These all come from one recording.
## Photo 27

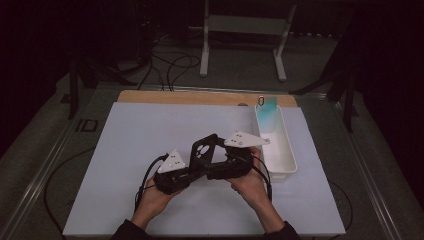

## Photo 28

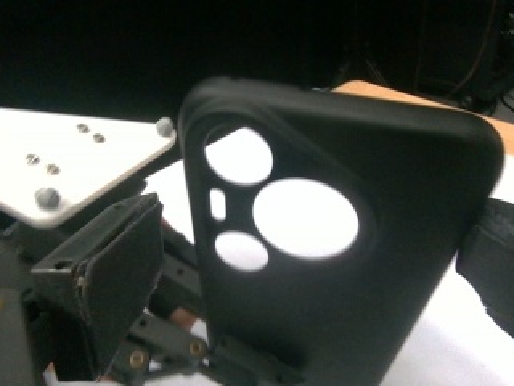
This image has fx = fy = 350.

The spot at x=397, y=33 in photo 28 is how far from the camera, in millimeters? 1378mm
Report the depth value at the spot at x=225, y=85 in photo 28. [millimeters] 91mm
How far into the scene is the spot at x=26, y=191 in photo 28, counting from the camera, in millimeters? 109mm
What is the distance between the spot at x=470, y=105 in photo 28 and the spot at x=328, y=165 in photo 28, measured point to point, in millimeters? 1735mm
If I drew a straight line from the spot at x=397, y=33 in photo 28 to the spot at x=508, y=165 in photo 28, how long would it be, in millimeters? 1218mm
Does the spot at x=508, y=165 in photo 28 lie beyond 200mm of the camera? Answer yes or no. yes
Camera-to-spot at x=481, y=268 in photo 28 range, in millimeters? 79mm
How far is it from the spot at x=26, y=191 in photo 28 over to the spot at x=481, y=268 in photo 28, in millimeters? 127mm
